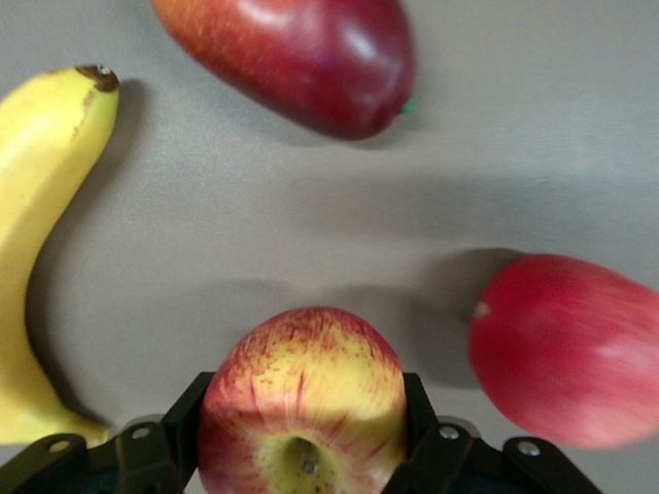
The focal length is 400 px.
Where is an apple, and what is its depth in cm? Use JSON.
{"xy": [303, 412], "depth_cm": 11.7}
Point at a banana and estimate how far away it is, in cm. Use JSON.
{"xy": [58, 115], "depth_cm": 15.5}
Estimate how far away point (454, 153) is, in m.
0.19
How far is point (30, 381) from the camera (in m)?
0.20
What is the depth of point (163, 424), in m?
0.12
